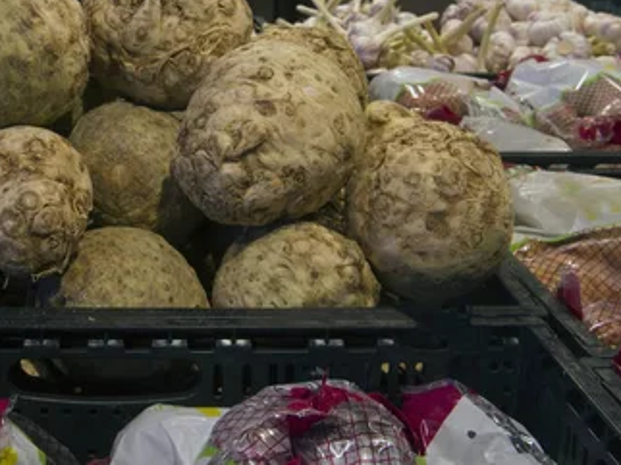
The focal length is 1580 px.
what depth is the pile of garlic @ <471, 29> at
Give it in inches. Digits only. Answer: 77.6
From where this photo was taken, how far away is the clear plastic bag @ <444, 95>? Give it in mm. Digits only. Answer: 1525
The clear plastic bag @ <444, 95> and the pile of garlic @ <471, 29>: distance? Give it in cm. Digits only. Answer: 47.0
